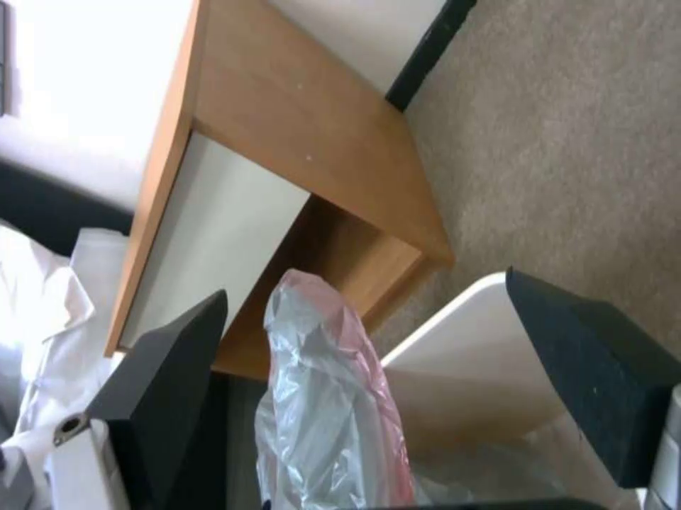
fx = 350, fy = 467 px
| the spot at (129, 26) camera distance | 22.8 in |
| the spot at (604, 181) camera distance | 16.9 in |
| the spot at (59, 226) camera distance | 28.5 in |
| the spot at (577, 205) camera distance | 17.6 in |
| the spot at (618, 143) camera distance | 16.7 in |
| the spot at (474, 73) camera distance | 24.6 in |
